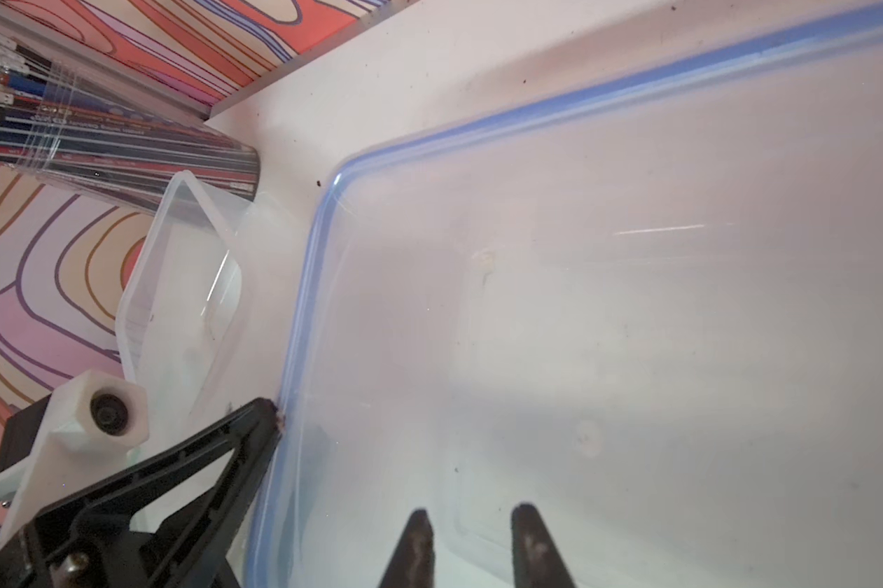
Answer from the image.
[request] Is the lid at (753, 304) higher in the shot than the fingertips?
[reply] Yes.
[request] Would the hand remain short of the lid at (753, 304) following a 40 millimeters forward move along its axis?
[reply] Yes.
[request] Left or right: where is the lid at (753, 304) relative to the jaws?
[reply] Right, I think.
